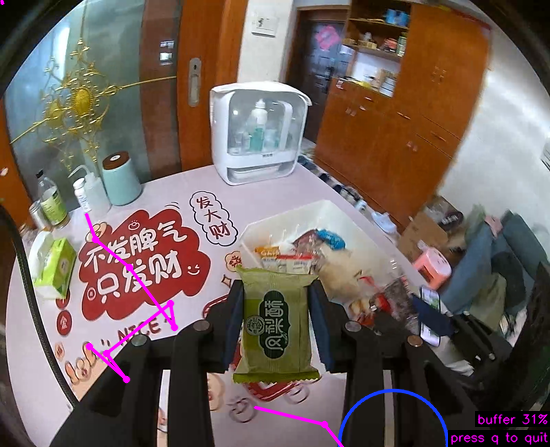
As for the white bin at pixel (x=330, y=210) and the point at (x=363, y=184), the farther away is the point at (x=363, y=184).
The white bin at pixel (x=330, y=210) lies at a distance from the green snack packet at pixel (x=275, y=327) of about 16.7 in.
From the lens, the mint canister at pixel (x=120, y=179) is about 17.8 in away.
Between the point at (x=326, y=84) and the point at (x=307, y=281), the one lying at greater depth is the point at (x=326, y=84).
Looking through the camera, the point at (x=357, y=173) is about 76.5 in away.
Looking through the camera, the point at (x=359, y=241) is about 17.4 in away.
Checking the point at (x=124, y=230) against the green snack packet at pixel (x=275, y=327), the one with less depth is the green snack packet at pixel (x=275, y=327).
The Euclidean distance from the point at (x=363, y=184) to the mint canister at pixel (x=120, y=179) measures 78.6 in.
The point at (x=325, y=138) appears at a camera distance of 83.0 in.
